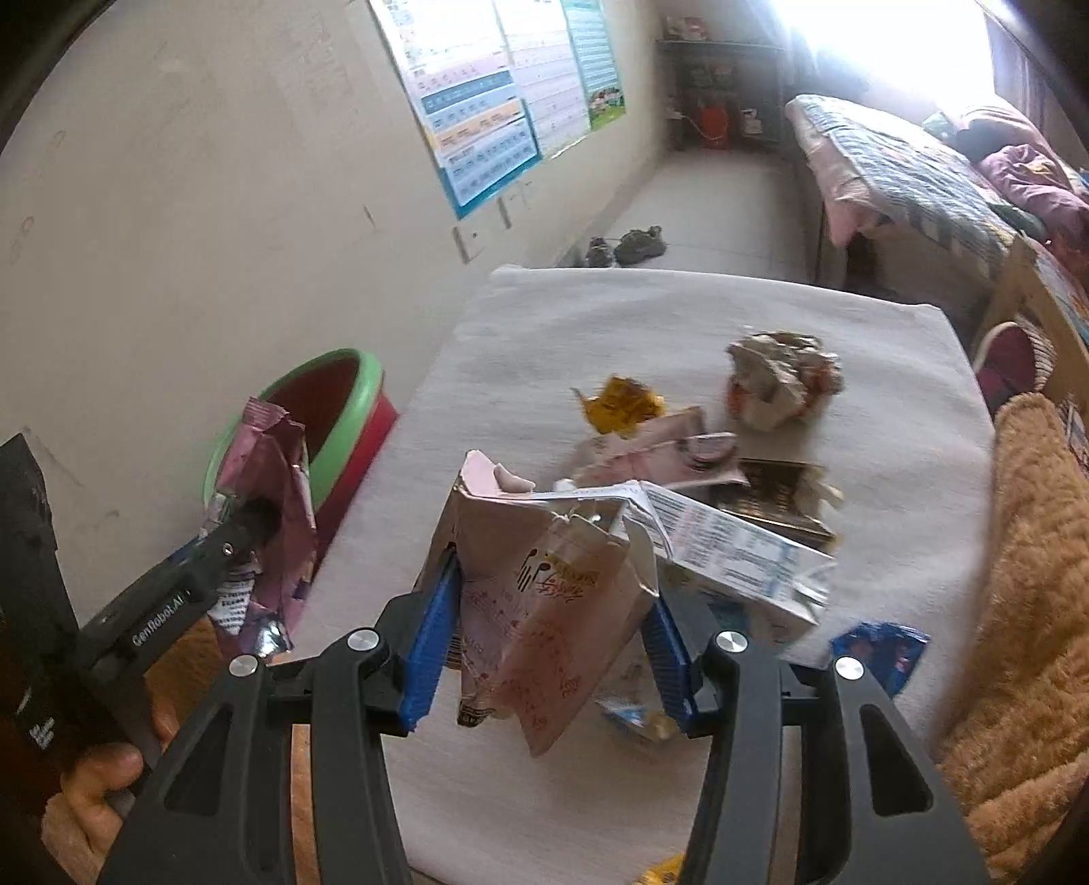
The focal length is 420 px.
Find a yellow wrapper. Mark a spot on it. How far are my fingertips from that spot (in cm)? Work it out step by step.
Where the fingertips would meet: at (547, 575), depth ~ 12.9 cm
Yellow wrapper: at (625, 404), depth ~ 26.2 cm
Forward = object depth - fingertip depth = 26.2 - 12.9 = 13.3 cm
Right of the fingertips ~ 5.1 cm
Down from the fingertips ~ -7.2 cm
Distance = sqrt(forward**2 + right**2 + down**2) = sqrt(13.3**2 + 5.1**2 + (-7.2)**2) = 16.0 cm
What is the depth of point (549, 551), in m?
0.094
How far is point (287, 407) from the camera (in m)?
0.438
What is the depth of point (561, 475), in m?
0.282
